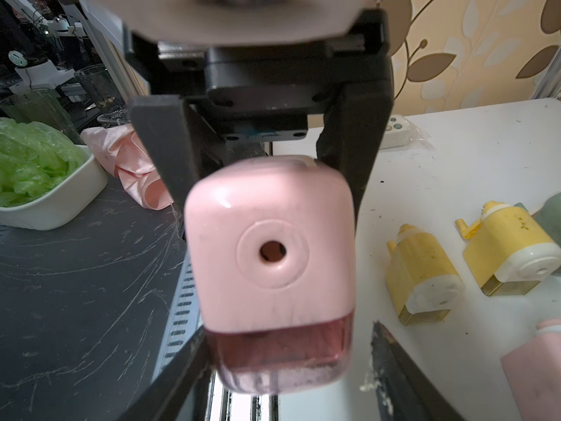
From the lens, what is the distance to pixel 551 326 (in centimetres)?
18.1

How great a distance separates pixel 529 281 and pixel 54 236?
2.243 feet

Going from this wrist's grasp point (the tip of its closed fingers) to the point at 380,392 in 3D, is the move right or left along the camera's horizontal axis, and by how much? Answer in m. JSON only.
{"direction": "right", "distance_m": 0.033}

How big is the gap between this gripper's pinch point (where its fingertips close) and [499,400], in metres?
0.254

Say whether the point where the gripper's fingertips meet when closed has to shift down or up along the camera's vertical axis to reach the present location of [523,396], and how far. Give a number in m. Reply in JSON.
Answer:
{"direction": "down", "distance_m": 0.104}

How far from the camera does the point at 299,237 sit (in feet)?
0.230

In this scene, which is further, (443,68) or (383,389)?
(443,68)

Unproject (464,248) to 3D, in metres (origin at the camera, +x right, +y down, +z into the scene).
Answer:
(0.253, 0.048, 0.311)

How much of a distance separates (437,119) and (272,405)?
600 mm

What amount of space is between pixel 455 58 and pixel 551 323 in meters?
0.567

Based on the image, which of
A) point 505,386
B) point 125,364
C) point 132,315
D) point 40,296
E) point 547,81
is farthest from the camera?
point 547,81

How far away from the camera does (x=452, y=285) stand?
0.675ft

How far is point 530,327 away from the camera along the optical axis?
0.784ft

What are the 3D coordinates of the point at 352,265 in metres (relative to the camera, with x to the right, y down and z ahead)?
(0.024, 0.017, 0.076)

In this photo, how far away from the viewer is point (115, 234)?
1.348ft

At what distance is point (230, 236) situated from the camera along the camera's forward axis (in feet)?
0.234

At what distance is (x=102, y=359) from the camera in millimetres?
284

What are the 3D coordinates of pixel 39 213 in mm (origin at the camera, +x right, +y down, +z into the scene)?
(-390, 4, 404)

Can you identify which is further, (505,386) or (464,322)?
(464,322)

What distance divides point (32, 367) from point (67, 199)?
24.9 centimetres

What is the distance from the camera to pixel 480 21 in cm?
47.3

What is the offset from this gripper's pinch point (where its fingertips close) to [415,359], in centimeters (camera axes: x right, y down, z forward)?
(13.4, 9.5, 14.3)

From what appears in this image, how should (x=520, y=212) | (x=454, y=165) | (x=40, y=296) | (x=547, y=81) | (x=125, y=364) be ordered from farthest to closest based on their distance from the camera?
(x=547, y=81) → (x=454, y=165) → (x=40, y=296) → (x=125, y=364) → (x=520, y=212)

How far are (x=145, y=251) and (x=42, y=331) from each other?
0.139 m

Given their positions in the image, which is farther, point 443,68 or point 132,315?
point 443,68

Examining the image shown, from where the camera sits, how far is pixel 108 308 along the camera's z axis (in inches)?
12.76

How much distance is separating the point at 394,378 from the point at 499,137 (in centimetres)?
58.5
